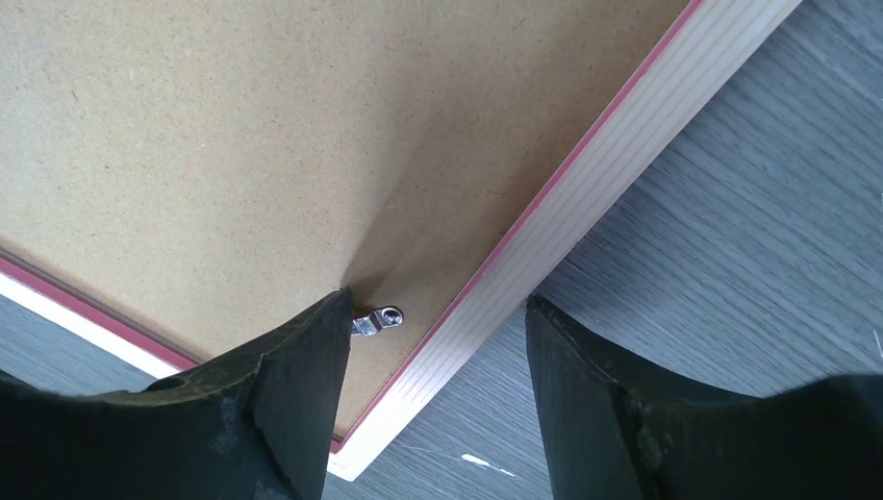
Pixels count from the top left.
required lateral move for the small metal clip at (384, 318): Left
